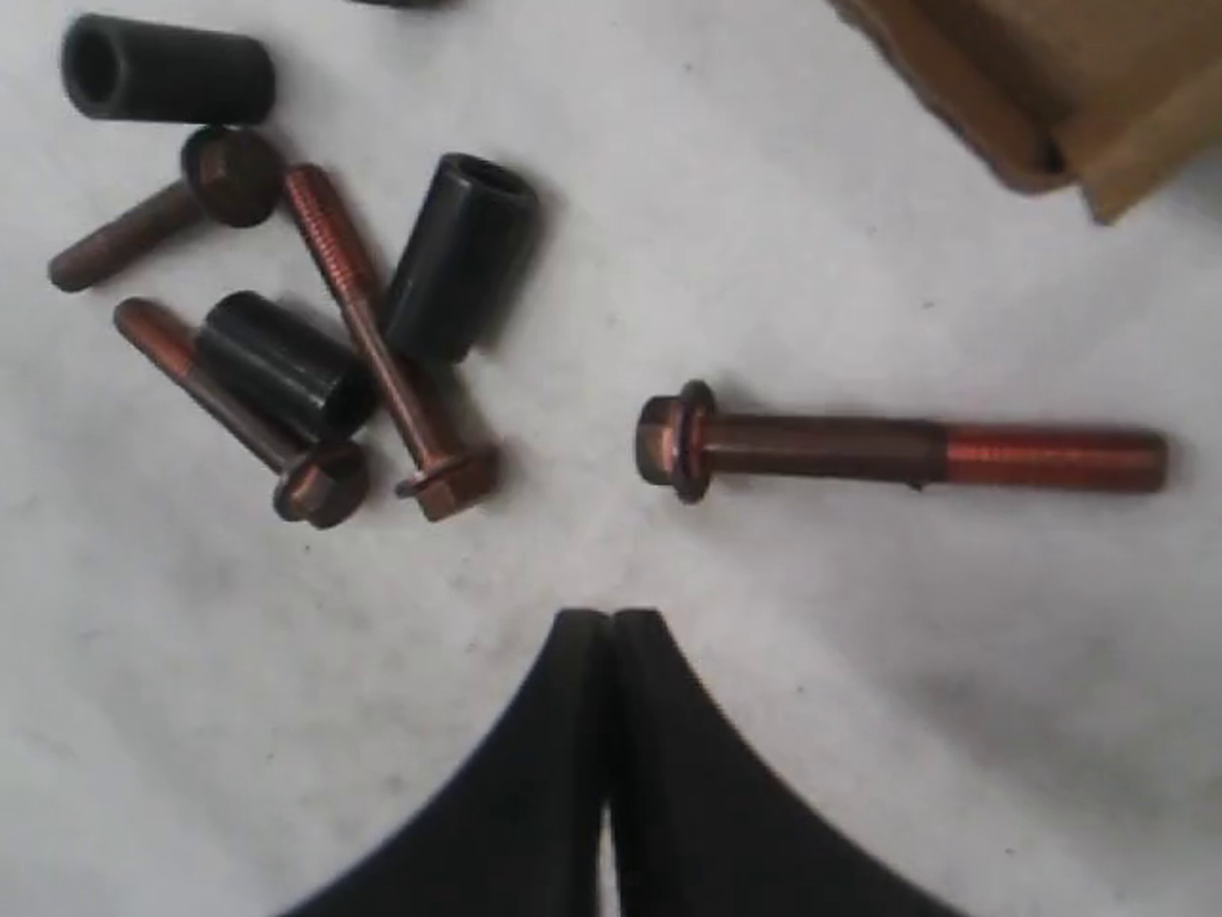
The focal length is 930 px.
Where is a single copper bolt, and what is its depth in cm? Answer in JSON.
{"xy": [896, 451], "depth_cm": 14.1}
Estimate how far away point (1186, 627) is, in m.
0.136
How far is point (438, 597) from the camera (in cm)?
20.3
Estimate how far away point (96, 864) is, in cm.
29.3
